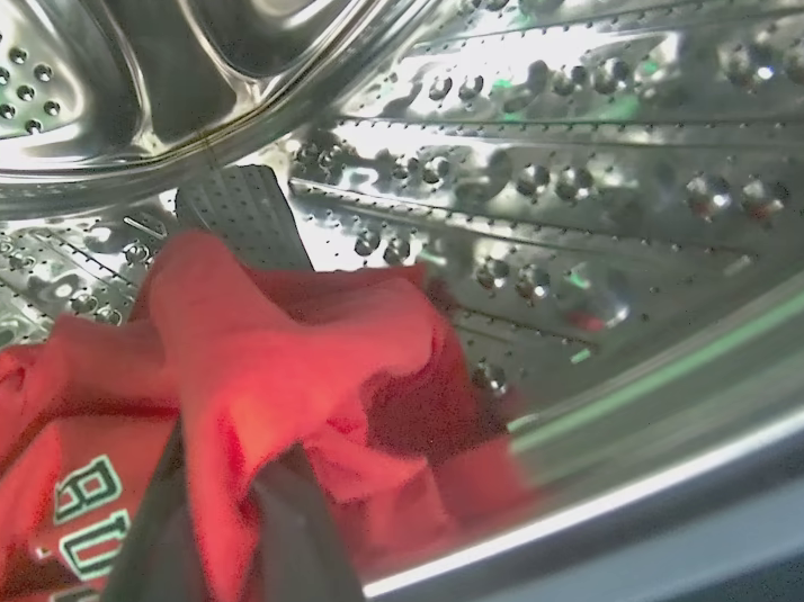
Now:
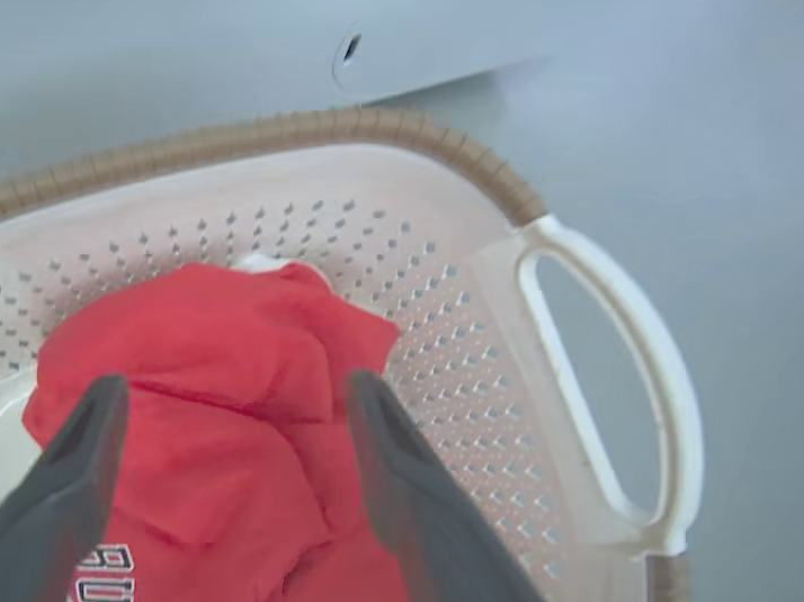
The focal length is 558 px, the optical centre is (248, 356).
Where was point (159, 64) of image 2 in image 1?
out of view
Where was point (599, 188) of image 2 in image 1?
out of view
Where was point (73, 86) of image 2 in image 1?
out of view
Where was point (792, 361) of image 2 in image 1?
out of view
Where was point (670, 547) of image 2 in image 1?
out of view
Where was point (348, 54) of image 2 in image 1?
out of view
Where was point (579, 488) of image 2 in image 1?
out of view
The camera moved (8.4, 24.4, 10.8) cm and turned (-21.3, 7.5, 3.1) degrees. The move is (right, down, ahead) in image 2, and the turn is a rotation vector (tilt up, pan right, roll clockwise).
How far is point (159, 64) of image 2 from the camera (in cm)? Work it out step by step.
In image 1: out of view, so can't triangulate
Depth by eye ≈ 23.4 cm
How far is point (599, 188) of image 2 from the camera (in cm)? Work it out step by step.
In image 1: out of view, so can't triangulate
Depth by eye ≈ 35.3 cm
